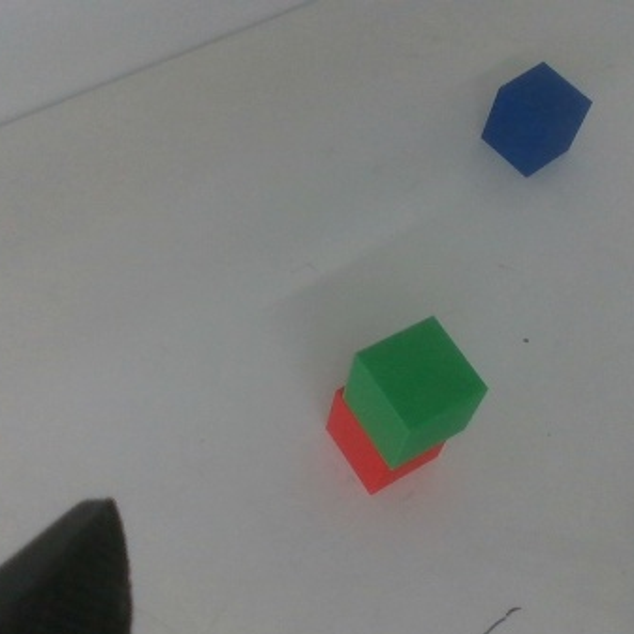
Operator: Estimate how much forward motion is left before the fingertips draw level with the green cube at [414, 386].
Robot: About 290 mm
Operator: By how much, and which way, is the green cube at [414, 386] off to the side of the gripper?
Robot: Right 22 mm
